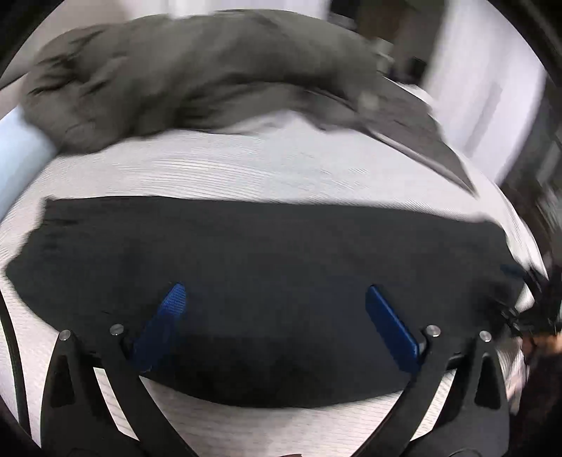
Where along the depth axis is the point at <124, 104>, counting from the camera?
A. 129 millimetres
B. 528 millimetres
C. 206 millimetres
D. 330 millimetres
D
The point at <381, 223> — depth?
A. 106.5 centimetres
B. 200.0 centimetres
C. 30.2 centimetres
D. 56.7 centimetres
C
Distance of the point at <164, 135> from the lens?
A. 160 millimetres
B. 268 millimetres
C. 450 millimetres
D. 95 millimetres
C
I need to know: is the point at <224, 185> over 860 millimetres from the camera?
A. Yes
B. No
B
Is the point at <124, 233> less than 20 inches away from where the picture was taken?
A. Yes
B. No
A
